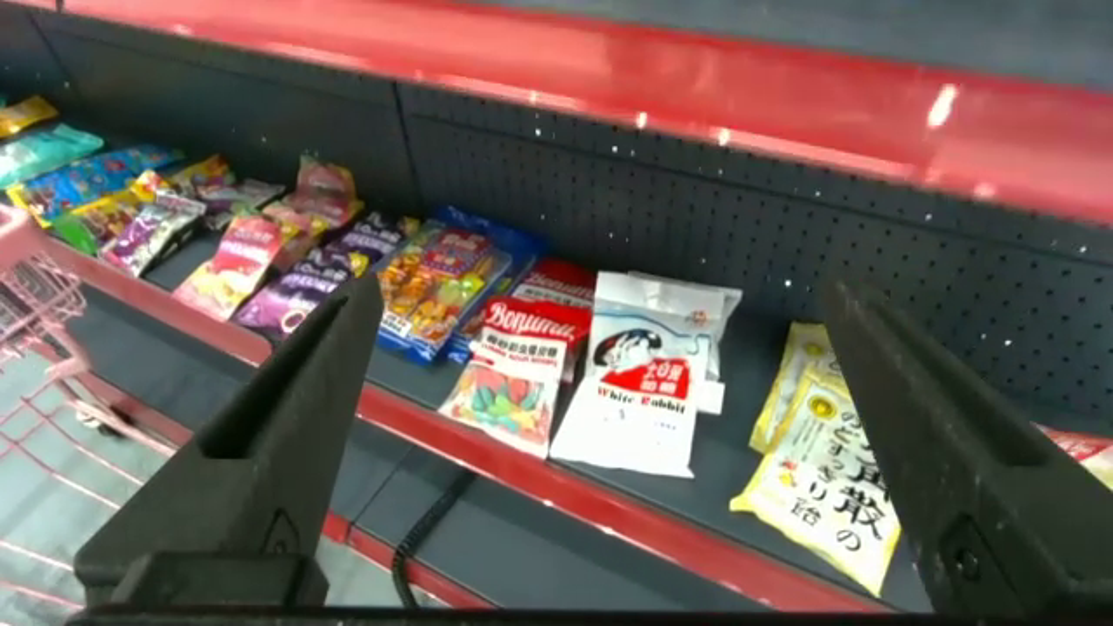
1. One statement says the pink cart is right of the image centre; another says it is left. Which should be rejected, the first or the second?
the first
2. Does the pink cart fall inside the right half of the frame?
no
